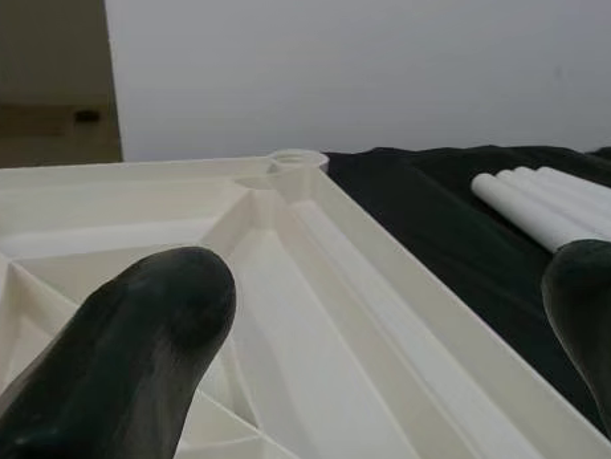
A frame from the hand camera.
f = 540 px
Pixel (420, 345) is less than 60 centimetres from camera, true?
Yes.
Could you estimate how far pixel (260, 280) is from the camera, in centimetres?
32.6 centimetres.
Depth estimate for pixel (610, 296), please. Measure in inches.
3.1 inches.
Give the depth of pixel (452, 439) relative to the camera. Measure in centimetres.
19.1 centimetres.
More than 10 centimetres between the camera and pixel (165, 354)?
No.
